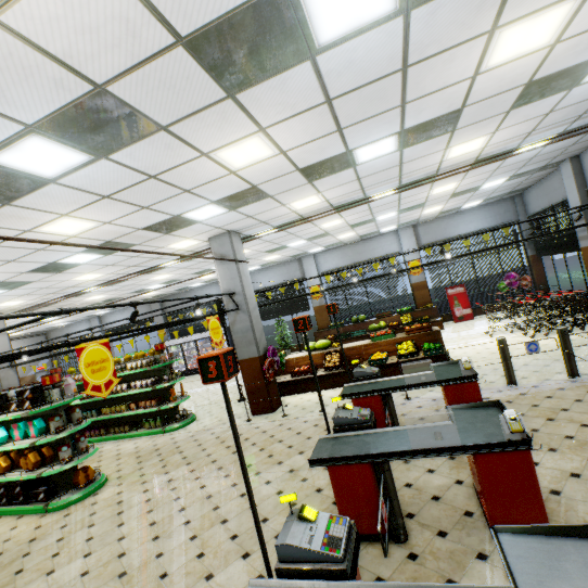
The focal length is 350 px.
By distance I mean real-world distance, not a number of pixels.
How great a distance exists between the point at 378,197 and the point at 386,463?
677 centimetres

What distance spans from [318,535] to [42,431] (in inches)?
272

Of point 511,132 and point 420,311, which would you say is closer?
point 511,132

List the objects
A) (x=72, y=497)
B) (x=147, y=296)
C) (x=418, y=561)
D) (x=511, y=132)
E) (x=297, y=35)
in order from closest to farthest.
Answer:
1. (x=297, y=35)
2. (x=418, y=561)
3. (x=72, y=497)
4. (x=511, y=132)
5. (x=147, y=296)

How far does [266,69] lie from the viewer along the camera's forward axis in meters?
3.43

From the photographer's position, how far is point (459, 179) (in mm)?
10195

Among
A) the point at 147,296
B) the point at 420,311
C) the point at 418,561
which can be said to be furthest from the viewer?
the point at 147,296

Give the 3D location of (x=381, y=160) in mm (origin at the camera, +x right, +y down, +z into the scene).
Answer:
(1673, -2580, 6849)

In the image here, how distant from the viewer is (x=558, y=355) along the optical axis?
8496mm

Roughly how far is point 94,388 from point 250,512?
276cm

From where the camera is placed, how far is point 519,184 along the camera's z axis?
1365cm

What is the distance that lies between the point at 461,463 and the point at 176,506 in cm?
441

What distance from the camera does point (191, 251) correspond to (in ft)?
34.5

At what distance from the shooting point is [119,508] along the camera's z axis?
5.82 meters

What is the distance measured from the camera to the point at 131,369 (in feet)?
32.8

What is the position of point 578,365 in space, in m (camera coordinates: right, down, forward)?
(6.01, 1.52, 7.57)

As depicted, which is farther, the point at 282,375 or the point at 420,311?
the point at 420,311

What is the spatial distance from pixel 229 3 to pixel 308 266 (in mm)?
16166

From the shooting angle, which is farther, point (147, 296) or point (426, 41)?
point (147, 296)

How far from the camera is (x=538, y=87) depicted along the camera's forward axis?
17.9 feet

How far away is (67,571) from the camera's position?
174 inches

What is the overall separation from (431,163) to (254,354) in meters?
6.25

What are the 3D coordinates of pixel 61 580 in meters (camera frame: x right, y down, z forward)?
(-2.98, 3.67, 4.24)
